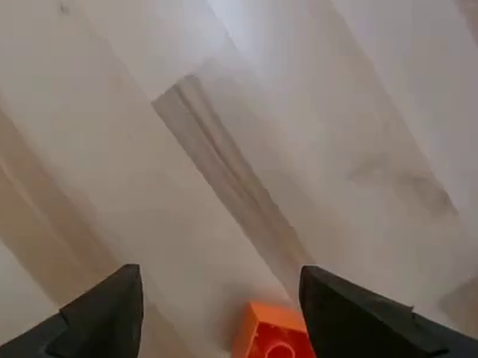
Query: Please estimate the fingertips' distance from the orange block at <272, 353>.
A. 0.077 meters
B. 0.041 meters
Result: A. 0.077 meters
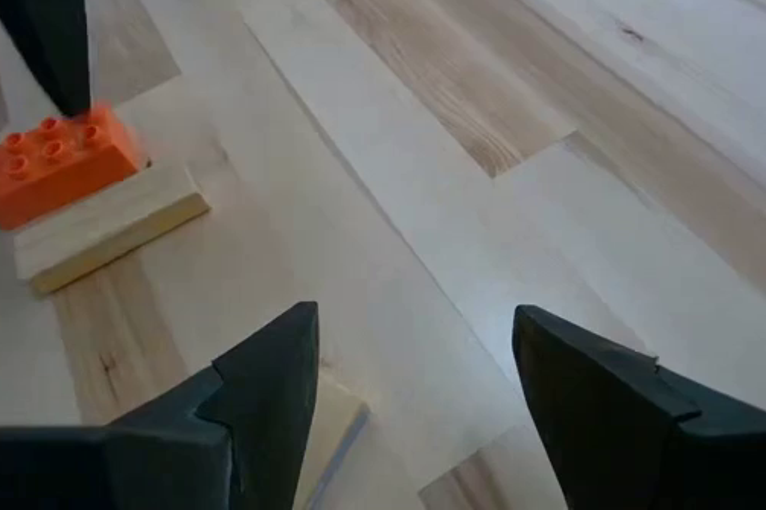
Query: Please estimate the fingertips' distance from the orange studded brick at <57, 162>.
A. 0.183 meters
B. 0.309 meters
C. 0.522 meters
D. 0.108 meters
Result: A. 0.183 meters
